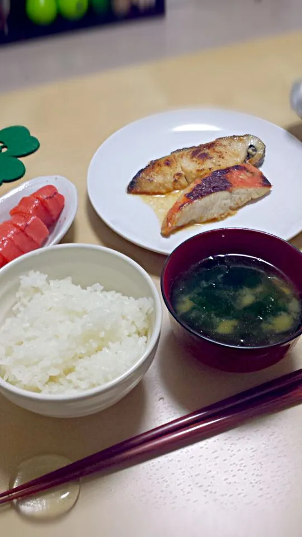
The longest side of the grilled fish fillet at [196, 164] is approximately 130 mm.
